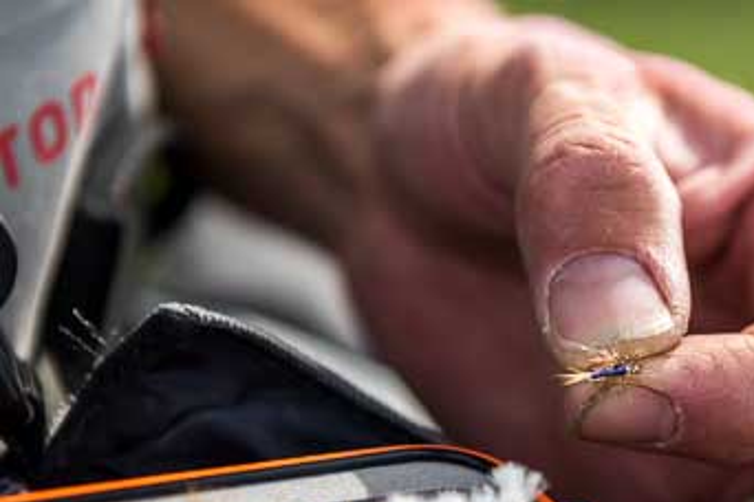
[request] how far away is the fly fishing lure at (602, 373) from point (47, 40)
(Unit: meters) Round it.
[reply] 0.10 meters
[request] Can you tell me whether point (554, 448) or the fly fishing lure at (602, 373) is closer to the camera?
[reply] The fly fishing lure at (602, 373)
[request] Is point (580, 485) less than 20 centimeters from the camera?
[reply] No
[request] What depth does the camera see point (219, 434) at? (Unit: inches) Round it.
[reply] 11 inches
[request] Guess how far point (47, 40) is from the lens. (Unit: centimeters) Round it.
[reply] 30 centimeters
